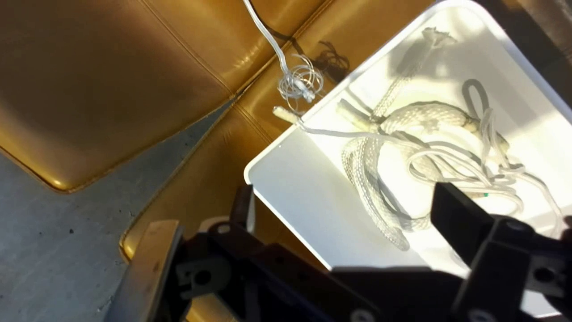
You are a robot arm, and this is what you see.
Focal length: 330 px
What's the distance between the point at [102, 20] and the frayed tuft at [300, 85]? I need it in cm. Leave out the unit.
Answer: 27.9
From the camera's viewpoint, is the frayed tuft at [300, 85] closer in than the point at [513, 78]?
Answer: No
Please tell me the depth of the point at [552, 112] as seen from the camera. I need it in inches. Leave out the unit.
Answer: 14.4
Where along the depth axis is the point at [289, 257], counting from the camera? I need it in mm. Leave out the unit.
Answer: 93
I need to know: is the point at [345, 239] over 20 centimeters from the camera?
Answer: Yes
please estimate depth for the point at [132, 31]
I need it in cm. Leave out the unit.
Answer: 45.4
